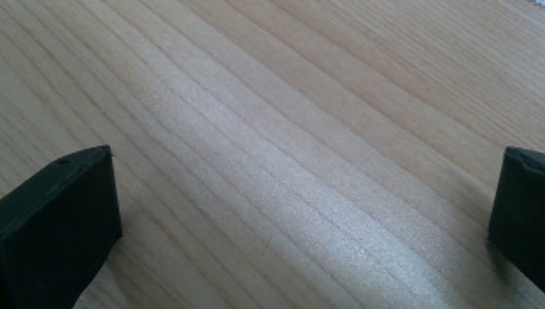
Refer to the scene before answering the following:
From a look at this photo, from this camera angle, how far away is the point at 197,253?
9.6 cm

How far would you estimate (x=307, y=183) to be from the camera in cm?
10.3

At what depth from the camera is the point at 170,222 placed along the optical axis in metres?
0.099

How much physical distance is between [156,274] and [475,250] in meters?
0.079

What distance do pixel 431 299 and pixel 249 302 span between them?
43mm

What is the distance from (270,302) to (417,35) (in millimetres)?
93

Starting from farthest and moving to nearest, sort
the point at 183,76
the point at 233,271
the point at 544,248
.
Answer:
the point at 183,76 > the point at 233,271 > the point at 544,248

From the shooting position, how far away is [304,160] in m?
0.106

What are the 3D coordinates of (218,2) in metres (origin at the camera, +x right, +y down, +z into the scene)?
(-0.019, -0.052, 0.129)

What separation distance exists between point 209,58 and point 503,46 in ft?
0.311

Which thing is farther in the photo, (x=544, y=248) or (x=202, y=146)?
(x=202, y=146)

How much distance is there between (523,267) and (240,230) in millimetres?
63

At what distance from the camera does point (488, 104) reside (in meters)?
0.113

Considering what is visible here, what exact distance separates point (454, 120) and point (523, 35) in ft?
0.141

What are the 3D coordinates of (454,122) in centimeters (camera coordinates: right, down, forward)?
(5.3, -0.9, 11.1)

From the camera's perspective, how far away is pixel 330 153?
0.107 m

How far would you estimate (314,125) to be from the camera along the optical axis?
4.33 inches

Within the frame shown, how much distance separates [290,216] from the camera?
3.92 inches

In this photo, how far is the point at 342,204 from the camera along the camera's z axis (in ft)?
0.331

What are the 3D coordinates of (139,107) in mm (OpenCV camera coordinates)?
(-40, -14, 112)

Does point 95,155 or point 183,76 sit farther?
point 183,76

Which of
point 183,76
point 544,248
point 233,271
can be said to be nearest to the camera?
point 544,248
